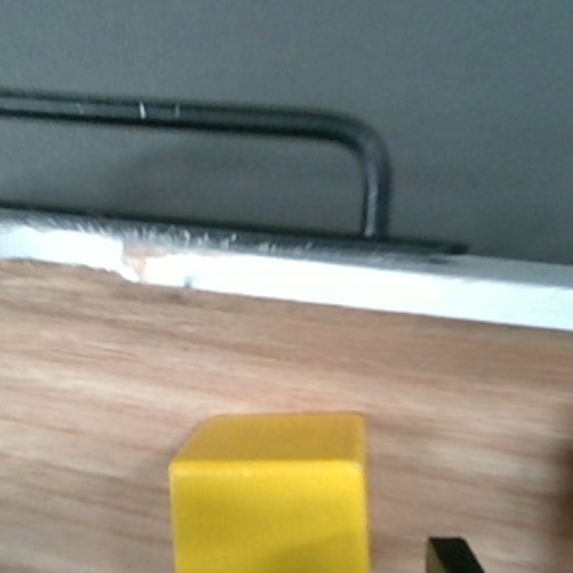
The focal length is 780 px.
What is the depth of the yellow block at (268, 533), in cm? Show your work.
Physical span ≈ 4.1 cm
Endpoints: (175, 537), (368, 529)
Apparent span = √((368 - 175)² + (537 - 529)²) = 193 px
Depth = focal length · physical span / apparent span = 780 · 4.1 / 193 = 16.6 cm
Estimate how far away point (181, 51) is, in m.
0.334
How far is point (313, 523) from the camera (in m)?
0.164
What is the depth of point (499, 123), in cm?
32.1
